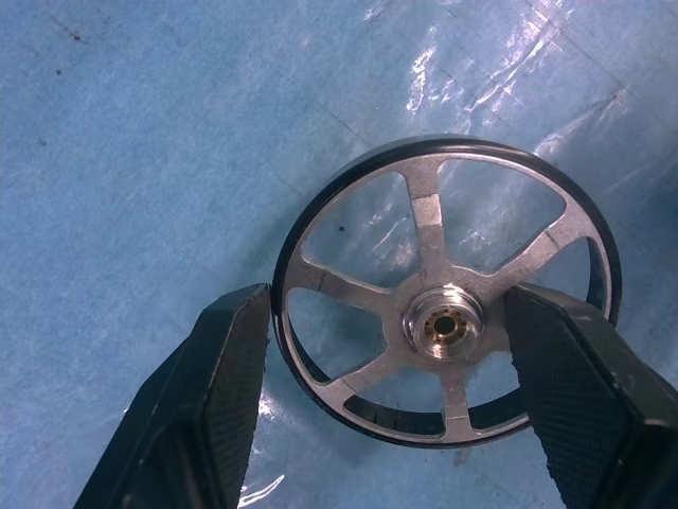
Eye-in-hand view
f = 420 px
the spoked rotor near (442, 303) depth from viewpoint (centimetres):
9
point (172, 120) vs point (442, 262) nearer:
point (442, 262)
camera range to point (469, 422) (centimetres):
10
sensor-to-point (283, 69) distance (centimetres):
12
